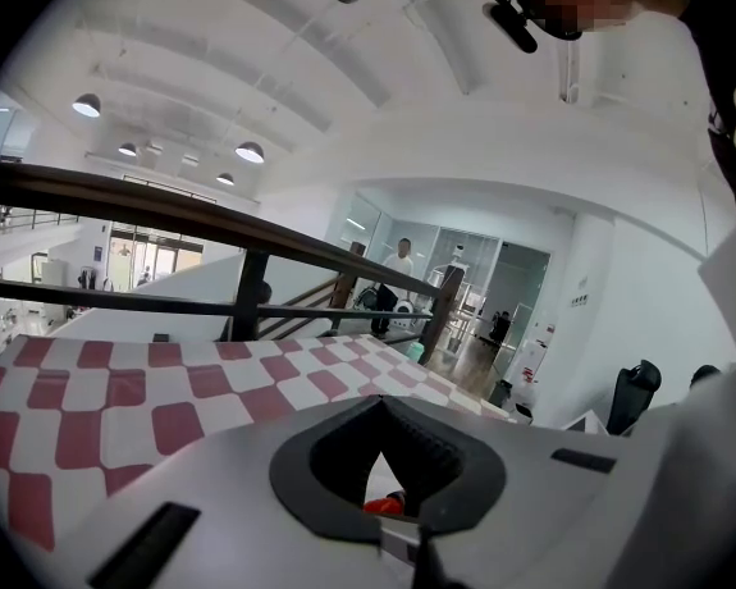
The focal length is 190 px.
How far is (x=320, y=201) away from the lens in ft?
10.844

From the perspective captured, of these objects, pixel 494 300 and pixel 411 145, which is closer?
pixel 411 145

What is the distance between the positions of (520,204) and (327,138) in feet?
12.297

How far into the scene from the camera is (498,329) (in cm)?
324.2

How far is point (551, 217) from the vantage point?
219.5 cm

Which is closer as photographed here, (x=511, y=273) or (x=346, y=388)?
(x=346, y=388)

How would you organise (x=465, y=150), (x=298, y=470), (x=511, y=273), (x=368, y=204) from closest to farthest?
(x=298, y=470), (x=465, y=150), (x=511, y=273), (x=368, y=204)

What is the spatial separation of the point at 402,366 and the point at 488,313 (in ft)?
11.447

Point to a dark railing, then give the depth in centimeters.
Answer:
(247, 242), 39.4 centimeters

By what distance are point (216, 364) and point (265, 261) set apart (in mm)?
260

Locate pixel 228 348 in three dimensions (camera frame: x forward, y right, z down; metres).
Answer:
(0.347, -0.292, 0.110)

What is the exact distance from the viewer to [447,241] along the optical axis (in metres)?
3.484

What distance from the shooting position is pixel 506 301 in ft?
9.958

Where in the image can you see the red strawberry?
(383, 505)

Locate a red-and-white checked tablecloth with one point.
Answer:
[126,407]

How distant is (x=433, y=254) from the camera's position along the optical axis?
363.4cm

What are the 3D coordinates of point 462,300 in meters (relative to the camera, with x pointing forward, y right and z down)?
(3.231, 1.700, 0.094)

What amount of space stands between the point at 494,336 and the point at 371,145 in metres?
3.956

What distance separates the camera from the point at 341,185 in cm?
284.9

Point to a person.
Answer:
[402, 261]

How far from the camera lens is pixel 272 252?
1.467 feet
